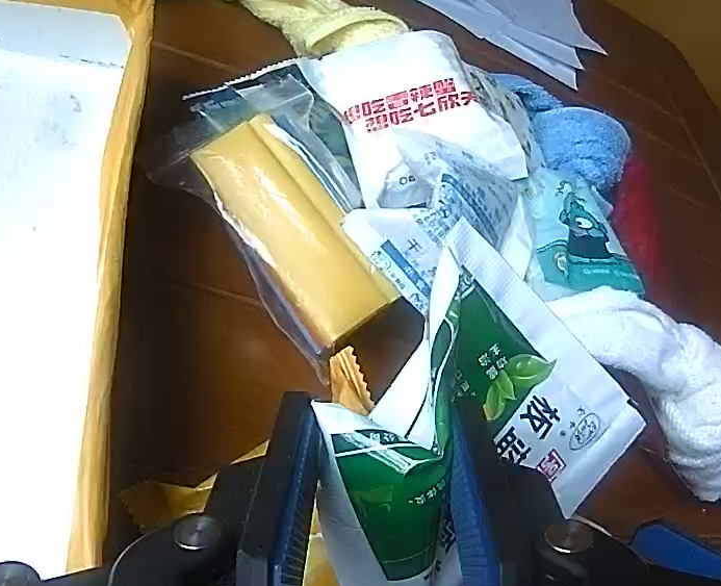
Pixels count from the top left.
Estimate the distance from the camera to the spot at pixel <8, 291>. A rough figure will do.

176 mm.

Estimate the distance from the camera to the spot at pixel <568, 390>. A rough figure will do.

141 mm.

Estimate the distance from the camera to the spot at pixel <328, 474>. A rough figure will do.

114 mm.

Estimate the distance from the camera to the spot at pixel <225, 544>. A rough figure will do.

79 mm.

